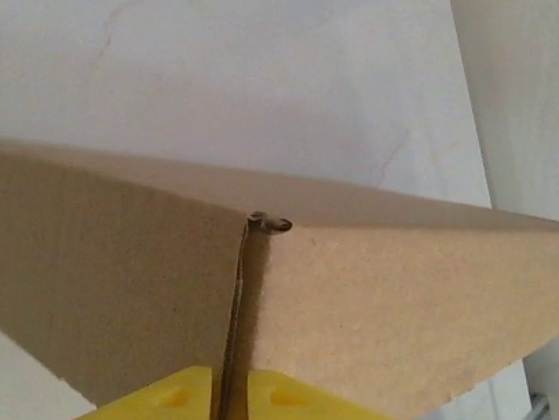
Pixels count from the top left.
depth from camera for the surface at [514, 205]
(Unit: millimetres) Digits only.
751

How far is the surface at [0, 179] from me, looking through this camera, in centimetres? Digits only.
14.7

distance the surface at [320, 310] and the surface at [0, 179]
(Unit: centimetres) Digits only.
10.1

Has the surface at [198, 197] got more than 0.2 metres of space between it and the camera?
no

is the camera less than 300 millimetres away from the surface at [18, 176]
yes

